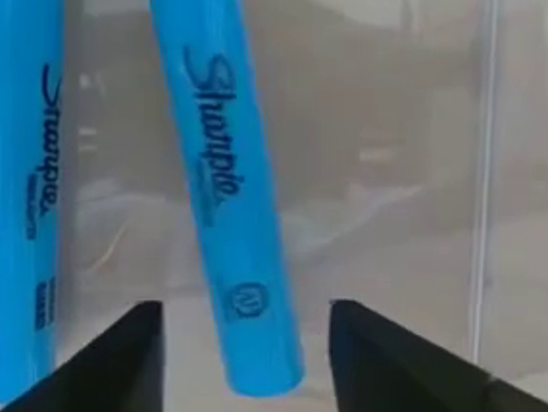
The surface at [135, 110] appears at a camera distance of 13.3 cm.
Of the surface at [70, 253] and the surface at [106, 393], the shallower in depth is the surface at [106, 393].
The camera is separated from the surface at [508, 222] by 15.3 cm.
